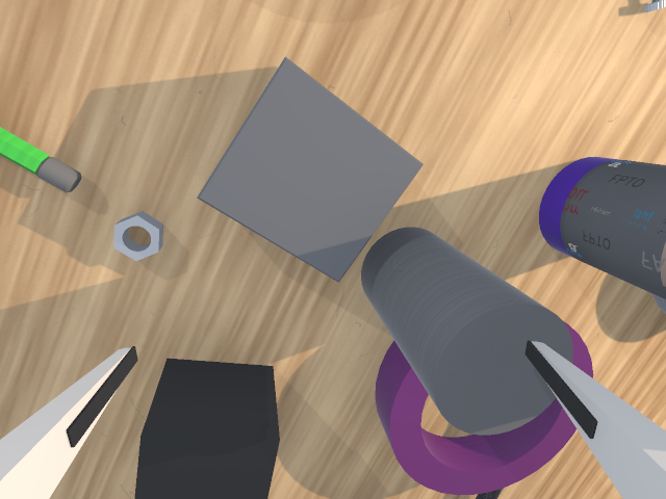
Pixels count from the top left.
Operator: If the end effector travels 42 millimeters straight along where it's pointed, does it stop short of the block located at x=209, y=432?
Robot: No
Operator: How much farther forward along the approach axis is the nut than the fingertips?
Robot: About 61 millimeters
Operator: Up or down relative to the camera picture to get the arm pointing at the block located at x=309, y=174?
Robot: Up
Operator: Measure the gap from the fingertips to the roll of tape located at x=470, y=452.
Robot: About 160 millimeters
